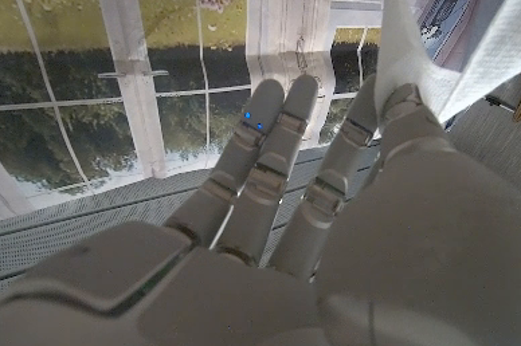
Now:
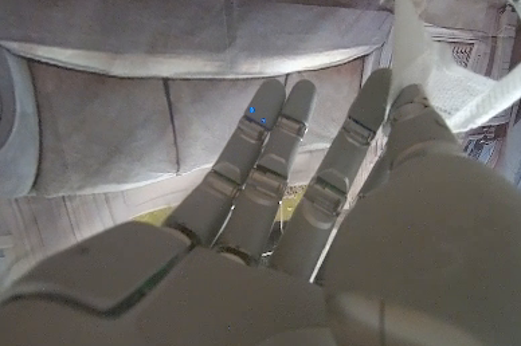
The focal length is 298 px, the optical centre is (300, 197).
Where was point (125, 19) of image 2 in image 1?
out of view
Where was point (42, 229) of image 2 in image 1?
out of view
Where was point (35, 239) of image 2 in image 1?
out of view
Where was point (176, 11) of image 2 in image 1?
out of view
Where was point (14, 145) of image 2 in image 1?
out of view
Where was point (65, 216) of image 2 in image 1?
out of view
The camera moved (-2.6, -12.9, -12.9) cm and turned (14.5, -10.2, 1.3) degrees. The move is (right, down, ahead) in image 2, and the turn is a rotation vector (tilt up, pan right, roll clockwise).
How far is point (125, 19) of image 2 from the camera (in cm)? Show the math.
Match in image 1: out of view, so can't triangulate
Depth ≈ 38.6 cm
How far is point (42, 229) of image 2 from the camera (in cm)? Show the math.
Match in image 1: out of view, so can't triangulate
Depth ≈ 44.0 cm
